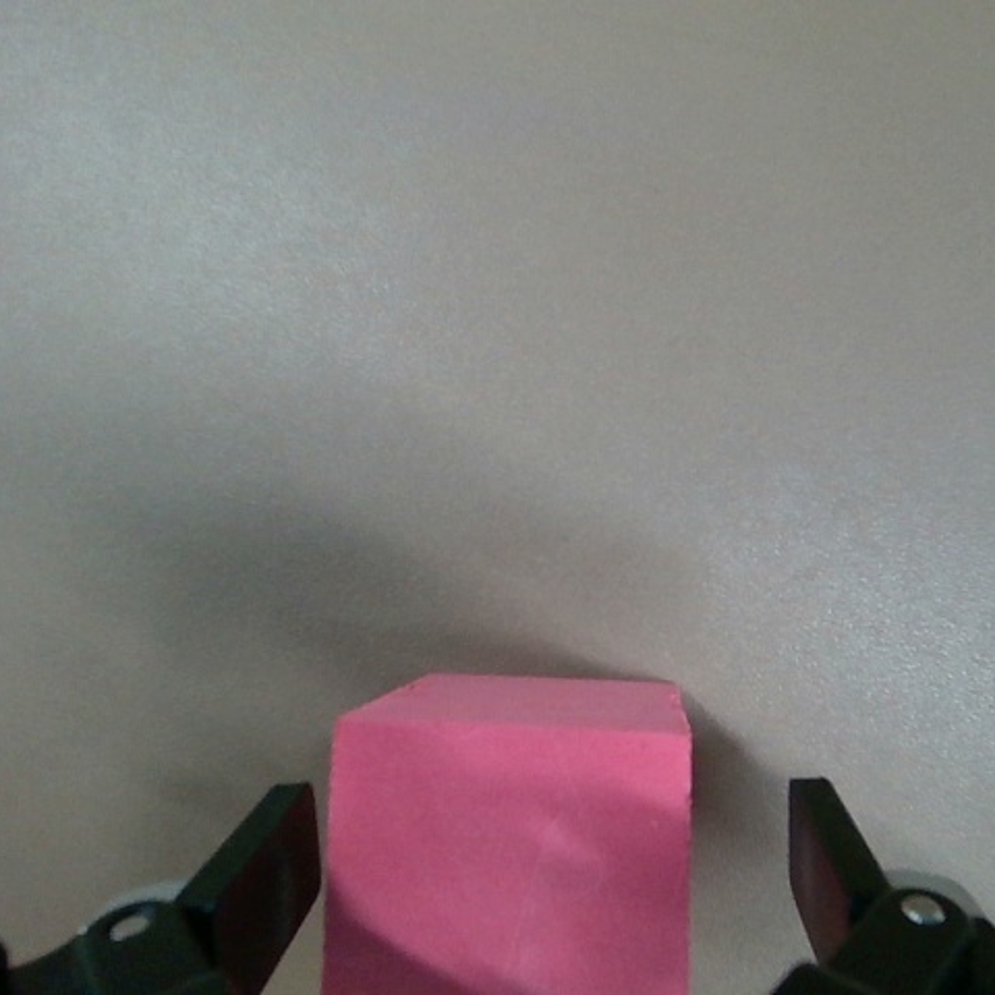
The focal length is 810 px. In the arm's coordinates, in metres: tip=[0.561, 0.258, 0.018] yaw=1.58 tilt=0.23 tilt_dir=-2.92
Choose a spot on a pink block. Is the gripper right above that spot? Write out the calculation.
Pink block: pixel (508, 823)
Going straight down, the gripper lands at: (554, 792)
Gap right in the picture ≈ -0.003 m
Gap up in the picture ≈ 0.005 m (measured in the arm's xy plane; from this camera angle, the point appears below the landing spot)
Picture right, in the arm's axes = (cos(yaw), sin(yaw)) = (cos(1.58), sin(1.58)) = (-0.009, 1.000)
Picture up, in the arm's axes = (-sin(yaw), cos(yaw)) = (-1.000, -0.009)
Move = gap right × picture right + gap up × picture up = -0.003 × (-0.009, 1.000) + 0.005 × (-1.000, -0.009) = (-0.005, -0.003) m
Target = tip + move = (0.561, 0.258) + (-0.005, -0.003) = (0.556, 0.255) m
Distance to move = √((-0.005)² + (-0.003)²) = 0.006 m
Lined up (within 0.02 m)? 0.006 < 0.02, so yes
